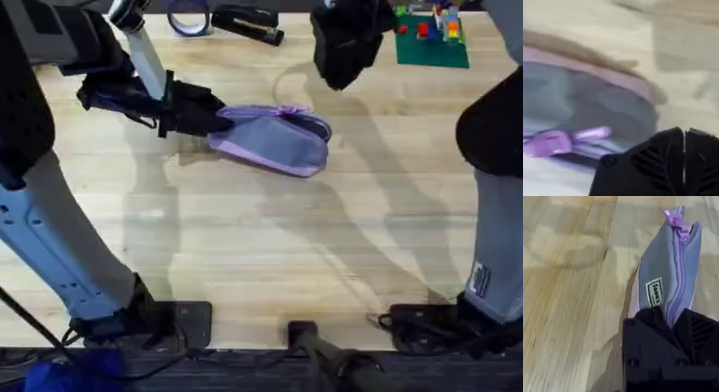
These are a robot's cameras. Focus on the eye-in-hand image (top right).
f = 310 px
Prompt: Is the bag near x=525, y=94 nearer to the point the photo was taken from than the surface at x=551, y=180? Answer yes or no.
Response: Yes

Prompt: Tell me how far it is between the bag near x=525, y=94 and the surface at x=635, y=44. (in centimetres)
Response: About 10.6 cm

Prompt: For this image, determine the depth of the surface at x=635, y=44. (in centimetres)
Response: About 30.1 cm

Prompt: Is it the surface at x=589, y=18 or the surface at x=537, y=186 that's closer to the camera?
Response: The surface at x=589, y=18

